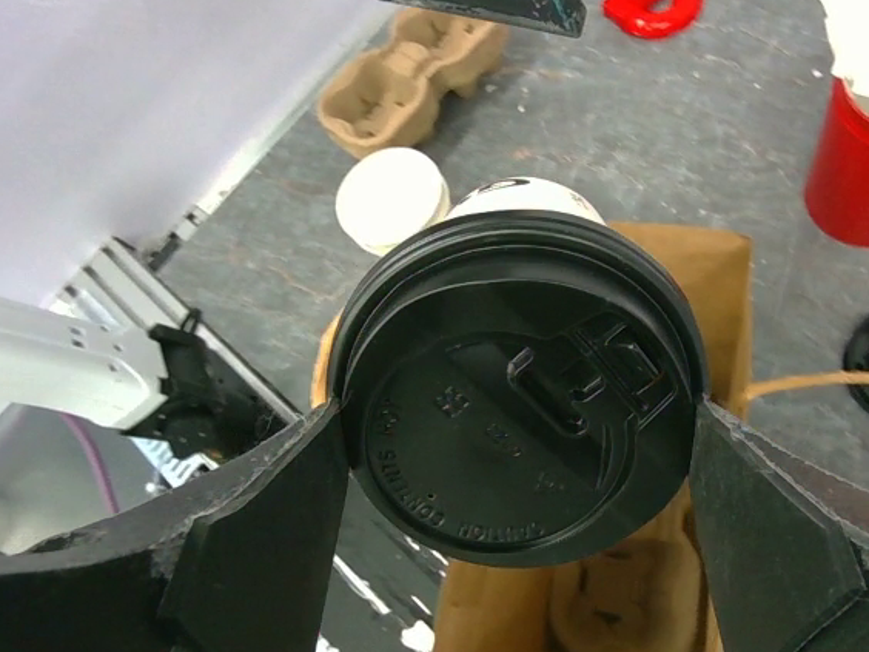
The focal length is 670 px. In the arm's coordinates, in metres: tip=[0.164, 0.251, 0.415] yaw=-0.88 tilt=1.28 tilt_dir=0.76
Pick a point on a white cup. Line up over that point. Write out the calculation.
White cup: pixel (392, 198)
Where the gripper would land: (519, 417)
Gap right in the image ≈ -0.177 m
Gap up in the image ≈ 0.268 m
Image right, in the arm's axes = (cos(yaw), sin(yaw)) = (cos(-0.88), sin(-0.88)) = (0.637, -0.771)
Image up, in the arm's axes = (-sin(yaw), cos(yaw)) = (0.771, 0.637)
Move = gap right × image right + gap up × image up = -0.177 × (0.637, -0.771) + 0.268 × (0.771, 0.637) = (0.094, 0.307) m
Target = tip + move = (0.164, 0.251) + (0.094, 0.307) = (0.258, 0.558) m
Distance to move = √(0.094² + 0.307²) = 0.321 m
Lined up before moving (within 0.02 m)? 0.321 ≥ 0.02, so no
